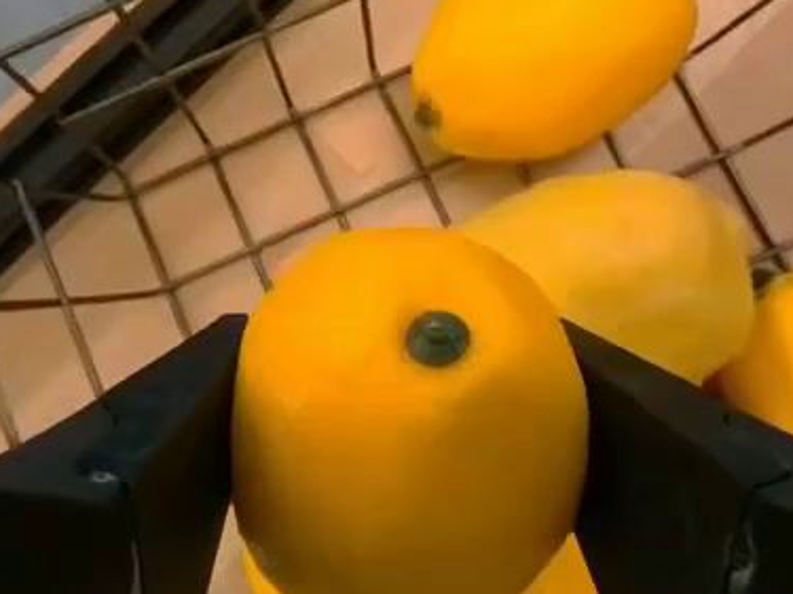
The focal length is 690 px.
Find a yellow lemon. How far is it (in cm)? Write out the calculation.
Position in the image: (622, 239)
Edge pixels: (521, 194), (752, 315)
Size in the image = √((752 − 521)² + (315 − 194)²) = 261 px
True size ≈ 5.3 cm
Distance = focal length × true size ÷ size in the image = 690 × 5.3 ÷ 261 = 14.0 cm
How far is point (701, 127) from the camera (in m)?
0.198
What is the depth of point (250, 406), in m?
0.078
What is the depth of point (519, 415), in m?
0.074
